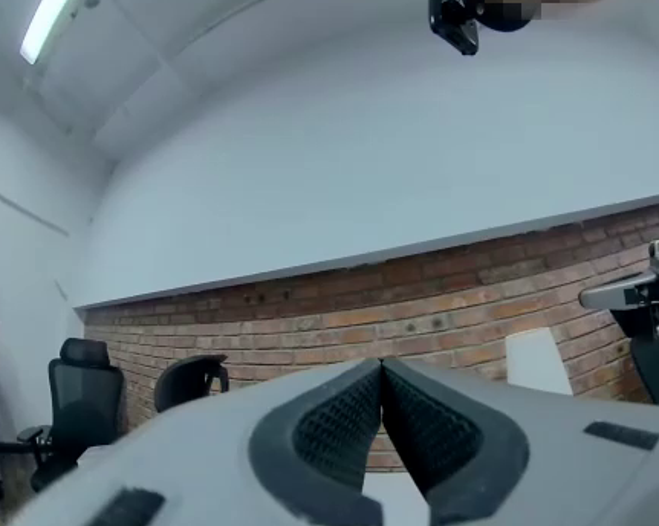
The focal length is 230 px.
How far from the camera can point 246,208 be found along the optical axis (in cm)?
97.2

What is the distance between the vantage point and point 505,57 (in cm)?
68.6

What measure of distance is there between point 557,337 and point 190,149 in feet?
7.156

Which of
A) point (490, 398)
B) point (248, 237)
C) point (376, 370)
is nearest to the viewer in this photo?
point (490, 398)

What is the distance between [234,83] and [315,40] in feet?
2.407

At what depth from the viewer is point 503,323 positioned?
58.2 cm

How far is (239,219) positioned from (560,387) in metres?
1.182

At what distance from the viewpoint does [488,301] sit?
0.621 metres

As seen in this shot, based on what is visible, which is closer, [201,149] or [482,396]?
[482,396]

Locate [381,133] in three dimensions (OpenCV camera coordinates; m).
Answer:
(0.188, -0.507, 0.809)

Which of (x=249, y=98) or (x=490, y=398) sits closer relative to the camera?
(x=490, y=398)

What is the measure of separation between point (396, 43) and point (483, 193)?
1.181m

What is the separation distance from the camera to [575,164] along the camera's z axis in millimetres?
463

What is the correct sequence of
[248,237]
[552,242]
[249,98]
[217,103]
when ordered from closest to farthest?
[552,242], [248,237], [249,98], [217,103]

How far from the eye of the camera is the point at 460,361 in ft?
1.999

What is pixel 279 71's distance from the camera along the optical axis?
1361 millimetres

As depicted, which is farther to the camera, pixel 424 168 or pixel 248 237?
pixel 248 237

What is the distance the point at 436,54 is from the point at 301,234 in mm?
1177

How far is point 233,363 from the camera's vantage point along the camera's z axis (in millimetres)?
957

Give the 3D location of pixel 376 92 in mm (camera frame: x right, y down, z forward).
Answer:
(191, -798, 905)

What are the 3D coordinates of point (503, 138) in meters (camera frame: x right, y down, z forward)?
(0.598, -0.444, 0.599)

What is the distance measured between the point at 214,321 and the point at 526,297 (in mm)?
1268

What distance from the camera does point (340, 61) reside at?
111.9 cm
